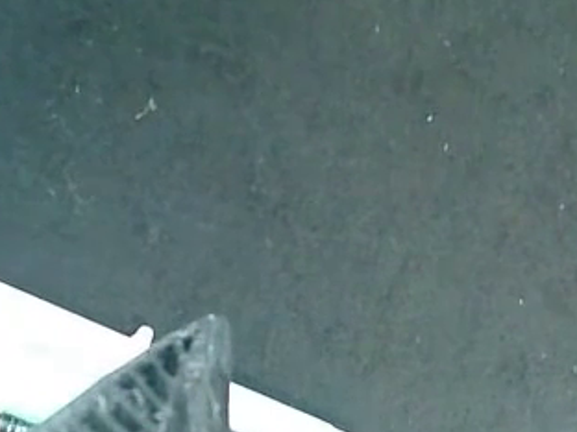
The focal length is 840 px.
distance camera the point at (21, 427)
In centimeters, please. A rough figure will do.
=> 24 centimeters
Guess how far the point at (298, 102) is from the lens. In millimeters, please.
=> 253 millimeters
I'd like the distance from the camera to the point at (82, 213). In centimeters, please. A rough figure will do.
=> 25 centimeters
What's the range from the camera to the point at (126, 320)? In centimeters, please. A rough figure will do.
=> 25 centimeters
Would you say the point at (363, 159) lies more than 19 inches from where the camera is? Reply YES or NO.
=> NO
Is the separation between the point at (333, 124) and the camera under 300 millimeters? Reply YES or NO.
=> YES
